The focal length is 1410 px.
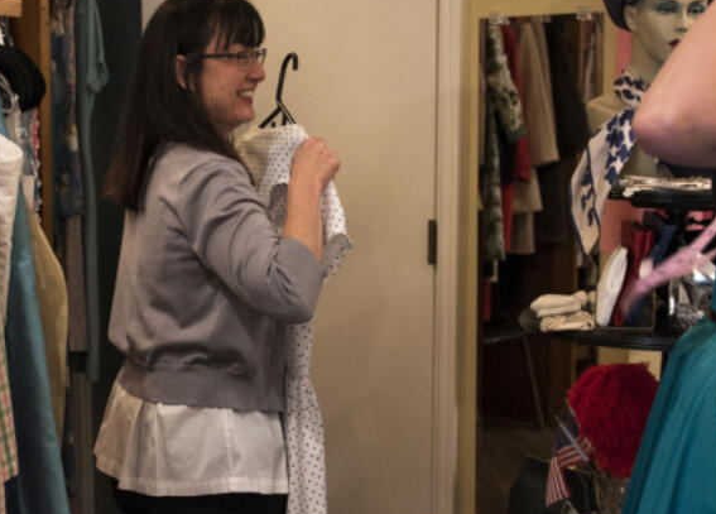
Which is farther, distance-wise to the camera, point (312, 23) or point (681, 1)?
point (312, 23)

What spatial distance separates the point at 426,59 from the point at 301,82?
35cm

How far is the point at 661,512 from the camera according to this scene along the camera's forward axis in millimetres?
1584

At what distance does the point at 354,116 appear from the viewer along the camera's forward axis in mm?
3271

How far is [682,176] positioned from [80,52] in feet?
6.42

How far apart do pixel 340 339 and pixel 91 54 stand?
1074mm

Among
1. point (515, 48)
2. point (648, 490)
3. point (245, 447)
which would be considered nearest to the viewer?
point (648, 490)

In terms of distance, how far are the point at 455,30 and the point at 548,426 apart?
2.87 ft

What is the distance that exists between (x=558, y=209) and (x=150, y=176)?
111cm

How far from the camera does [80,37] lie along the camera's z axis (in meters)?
3.80

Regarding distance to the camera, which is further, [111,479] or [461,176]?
[461,176]

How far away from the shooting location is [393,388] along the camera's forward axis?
327 centimetres

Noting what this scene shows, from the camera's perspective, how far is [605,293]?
94.6 inches

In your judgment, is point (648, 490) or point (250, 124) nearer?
point (648, 490)

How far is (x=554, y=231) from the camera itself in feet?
9.81

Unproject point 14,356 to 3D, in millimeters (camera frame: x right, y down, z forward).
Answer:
(-413, 120, 1690)

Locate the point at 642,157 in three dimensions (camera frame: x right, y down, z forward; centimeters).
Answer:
(51, -18, 255)

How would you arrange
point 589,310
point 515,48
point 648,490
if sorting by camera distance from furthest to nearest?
point 515,48
point 589,310
point 648,490

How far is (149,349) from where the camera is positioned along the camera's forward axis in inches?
84.2

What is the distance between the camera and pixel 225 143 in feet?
7.14

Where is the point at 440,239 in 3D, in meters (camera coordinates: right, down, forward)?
(0.18, -0.04, 3.15)

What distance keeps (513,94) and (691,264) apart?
3.75 ft

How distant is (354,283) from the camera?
330 cm
